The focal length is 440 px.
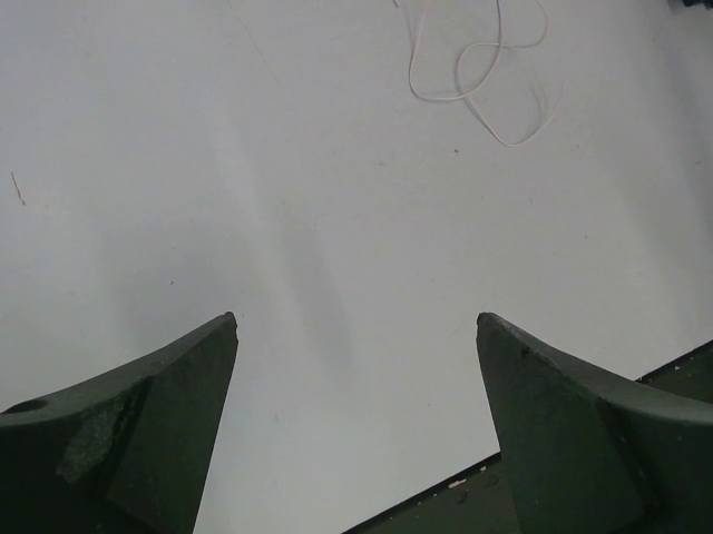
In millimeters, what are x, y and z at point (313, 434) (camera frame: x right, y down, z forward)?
(-34, 121, 320)

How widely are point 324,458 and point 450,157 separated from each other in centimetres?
26.6

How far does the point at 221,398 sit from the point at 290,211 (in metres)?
0.224

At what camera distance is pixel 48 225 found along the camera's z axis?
0.302m

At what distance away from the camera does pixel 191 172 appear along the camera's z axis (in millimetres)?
329

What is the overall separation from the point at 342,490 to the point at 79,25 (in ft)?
1.317

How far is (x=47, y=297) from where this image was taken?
0.295 metres

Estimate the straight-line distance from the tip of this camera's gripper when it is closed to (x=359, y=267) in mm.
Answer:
198

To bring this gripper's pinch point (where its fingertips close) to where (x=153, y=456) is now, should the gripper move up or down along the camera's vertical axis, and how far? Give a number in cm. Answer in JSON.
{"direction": "down", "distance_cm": 2.1}

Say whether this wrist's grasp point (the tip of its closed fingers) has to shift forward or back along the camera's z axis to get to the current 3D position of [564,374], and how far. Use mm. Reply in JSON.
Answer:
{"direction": "back", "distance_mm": 58}

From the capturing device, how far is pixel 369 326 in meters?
0.341

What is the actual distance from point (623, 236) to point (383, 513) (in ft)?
1.065

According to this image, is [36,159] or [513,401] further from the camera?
[36,159]

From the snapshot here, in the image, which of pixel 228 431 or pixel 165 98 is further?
pixel 165 98

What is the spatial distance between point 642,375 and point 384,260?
25.8cm

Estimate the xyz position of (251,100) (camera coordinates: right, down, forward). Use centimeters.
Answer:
(-8.7, -13.6, 34.7)

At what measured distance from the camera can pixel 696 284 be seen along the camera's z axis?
41.7cm

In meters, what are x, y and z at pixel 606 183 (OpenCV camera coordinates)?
(0.234, -0.084, 0.411)

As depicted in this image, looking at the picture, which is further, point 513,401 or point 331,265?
point 331,265

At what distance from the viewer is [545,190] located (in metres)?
0.395

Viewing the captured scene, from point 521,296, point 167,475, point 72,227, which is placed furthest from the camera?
point 521,296

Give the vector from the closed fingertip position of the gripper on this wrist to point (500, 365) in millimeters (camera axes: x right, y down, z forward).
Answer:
(42, 10, -25)

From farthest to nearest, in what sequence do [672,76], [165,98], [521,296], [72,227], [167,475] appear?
[672,76]
[521,296]
[165,98]
[72,227]
[167,475]

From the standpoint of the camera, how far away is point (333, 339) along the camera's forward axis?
333 mm

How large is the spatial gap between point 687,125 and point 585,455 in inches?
19.91

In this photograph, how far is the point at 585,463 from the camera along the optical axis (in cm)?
7.8

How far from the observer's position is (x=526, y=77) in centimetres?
40.9
